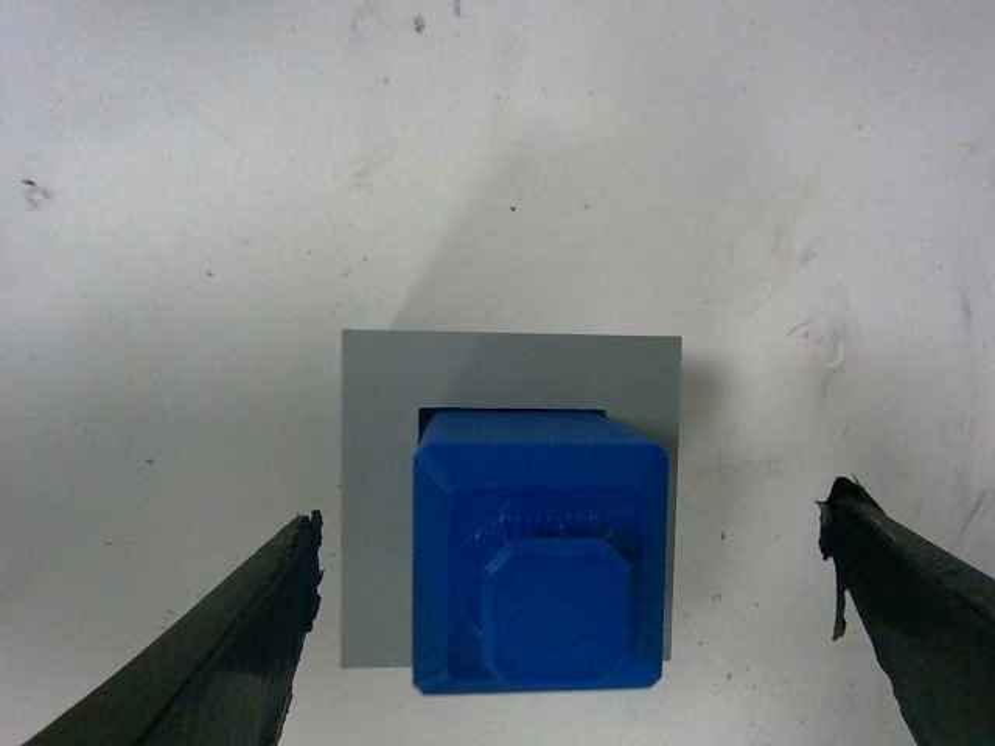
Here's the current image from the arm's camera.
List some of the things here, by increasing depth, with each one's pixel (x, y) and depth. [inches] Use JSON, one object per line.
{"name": "blue plastic block", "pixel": [540, 550], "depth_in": 3.7}
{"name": "gray square plate", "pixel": [387, 376], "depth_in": 6.4}

